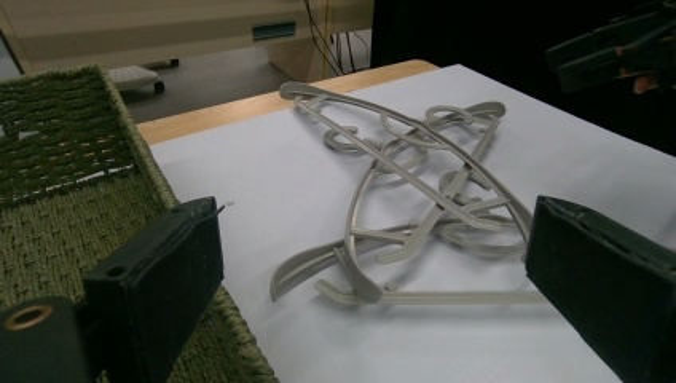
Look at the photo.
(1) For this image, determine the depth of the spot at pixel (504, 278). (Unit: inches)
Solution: It's about 12.1 in away.
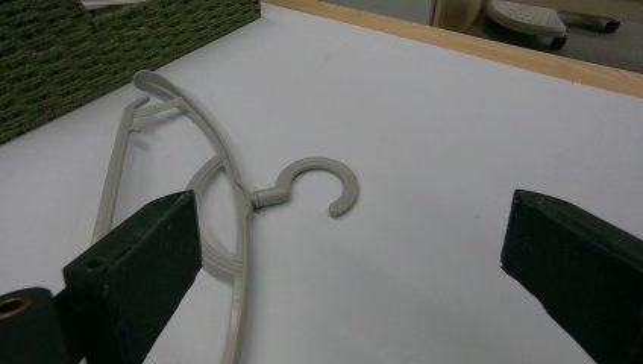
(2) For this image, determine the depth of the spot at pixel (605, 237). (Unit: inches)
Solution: It's about 2.6 in away.
